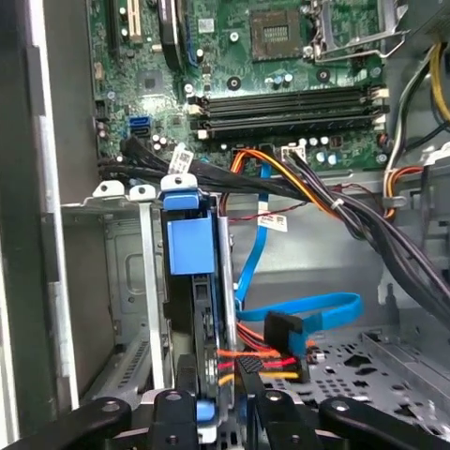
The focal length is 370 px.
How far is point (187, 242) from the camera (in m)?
0.179
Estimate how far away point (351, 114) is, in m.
0.301
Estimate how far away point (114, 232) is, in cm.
33.6
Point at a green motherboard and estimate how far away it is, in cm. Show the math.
Position in the image: (246, 51)
Edge pixels: (94, 85), (382, 85)
Size in the image = 382 − 94 = 288 px
Real size ≈ 23.7 cm
Depth = focal length × real size ÷ size in the image = 370 × 23.7 ÷ 288 = 30.4 cm
